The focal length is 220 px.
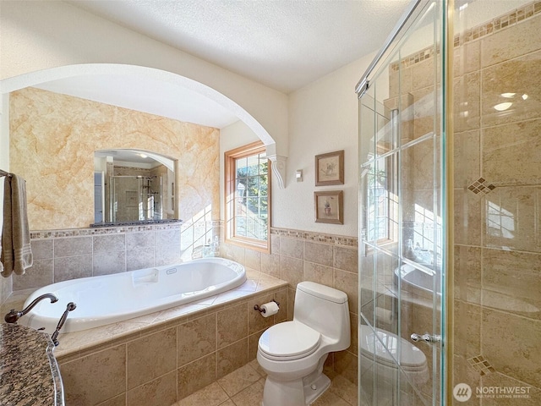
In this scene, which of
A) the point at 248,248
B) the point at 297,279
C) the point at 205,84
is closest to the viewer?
the point at 205,84

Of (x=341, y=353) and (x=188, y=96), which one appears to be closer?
(x=341, y=353)

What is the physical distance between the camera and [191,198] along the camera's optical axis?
308cm

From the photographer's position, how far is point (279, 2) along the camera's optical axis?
125 centimetres

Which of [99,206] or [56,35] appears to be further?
[99,206]

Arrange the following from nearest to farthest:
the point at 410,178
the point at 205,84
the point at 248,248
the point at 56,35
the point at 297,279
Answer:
the point at 410,178 → the point at 56,35 → the point at 205,84 → the point at 297,279 → the point at 248,248

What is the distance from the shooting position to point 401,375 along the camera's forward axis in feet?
3.43

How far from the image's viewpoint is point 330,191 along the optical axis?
6.32 ft

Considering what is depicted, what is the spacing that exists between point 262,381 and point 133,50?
256cm

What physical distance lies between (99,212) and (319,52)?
2.68 meters

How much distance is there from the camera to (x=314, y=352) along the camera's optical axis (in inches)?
60.2

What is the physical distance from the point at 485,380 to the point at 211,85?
2439 mm

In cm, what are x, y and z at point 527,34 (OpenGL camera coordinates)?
(110, 72, -95)

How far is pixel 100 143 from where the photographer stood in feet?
7.91

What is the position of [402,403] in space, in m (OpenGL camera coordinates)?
(0.62, -0.94, -1.04)

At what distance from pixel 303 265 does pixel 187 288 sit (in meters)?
1.53

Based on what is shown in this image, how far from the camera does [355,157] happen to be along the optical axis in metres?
1.77

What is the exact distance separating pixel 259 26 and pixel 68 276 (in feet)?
9.24

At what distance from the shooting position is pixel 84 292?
209 cm

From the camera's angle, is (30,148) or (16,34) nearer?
(16,34)

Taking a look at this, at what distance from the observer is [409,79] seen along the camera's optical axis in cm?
99

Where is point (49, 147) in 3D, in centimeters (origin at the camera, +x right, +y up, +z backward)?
(-214, 54, -215)

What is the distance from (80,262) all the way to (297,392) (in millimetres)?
2370
